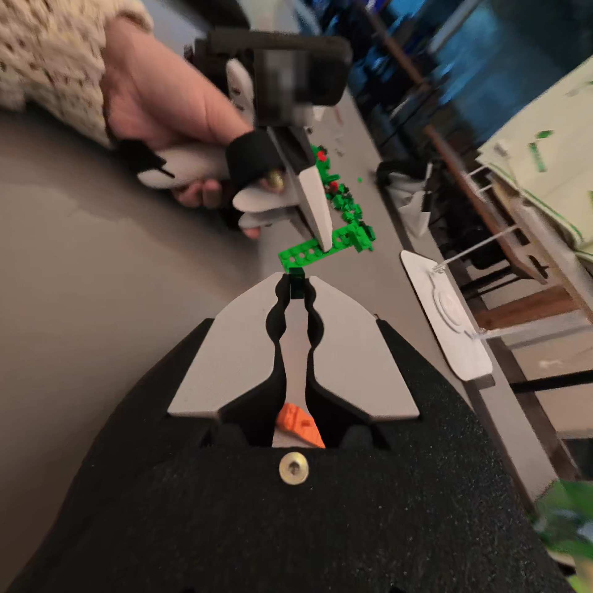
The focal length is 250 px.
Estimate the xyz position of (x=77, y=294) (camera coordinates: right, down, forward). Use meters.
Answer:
(-0.120, -0.001, 0.137)

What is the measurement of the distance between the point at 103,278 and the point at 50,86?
0.104 m

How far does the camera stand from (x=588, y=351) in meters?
2.553

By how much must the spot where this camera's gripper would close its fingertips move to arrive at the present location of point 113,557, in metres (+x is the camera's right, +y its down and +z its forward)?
(-0.029, 0.050, -0.105)

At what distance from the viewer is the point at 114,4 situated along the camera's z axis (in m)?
0.122

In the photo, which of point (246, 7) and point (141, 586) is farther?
point (246, 7)

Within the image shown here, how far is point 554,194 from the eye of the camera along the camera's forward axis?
0.289m

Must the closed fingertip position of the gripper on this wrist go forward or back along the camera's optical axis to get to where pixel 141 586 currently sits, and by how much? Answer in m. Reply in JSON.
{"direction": "back", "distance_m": 0.107}

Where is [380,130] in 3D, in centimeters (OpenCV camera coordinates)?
(129.9, -258.1, 386.8)

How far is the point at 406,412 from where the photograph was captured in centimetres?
6.4

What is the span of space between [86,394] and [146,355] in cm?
3.0

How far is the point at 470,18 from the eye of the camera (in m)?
4.024

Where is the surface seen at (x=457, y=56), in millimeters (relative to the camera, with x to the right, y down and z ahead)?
(2694, -4022, 4161)

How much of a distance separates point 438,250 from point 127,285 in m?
0.615

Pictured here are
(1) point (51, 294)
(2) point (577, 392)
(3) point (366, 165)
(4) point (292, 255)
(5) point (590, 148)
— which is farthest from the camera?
(2) point (577, 392)

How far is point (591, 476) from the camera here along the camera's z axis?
8.042ft

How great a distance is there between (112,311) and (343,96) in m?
0.993

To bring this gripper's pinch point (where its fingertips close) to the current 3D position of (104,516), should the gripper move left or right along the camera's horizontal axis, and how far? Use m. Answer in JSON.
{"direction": "left", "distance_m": 0.033}

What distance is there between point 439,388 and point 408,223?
53.6cm

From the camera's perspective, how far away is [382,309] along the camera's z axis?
12.55 inches

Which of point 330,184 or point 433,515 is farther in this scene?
point 330,184

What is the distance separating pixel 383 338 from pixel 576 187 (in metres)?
0.369

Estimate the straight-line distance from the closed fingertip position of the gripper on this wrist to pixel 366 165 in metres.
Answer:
0.515

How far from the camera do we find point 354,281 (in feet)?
1.008

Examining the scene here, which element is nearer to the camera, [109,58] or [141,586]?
[141,586]

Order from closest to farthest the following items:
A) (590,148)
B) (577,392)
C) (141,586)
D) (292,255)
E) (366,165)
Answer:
(141,586) → (292,255) → (590,148) → (366,165) → (577,392)

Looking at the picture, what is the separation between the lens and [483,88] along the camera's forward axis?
3.881 m
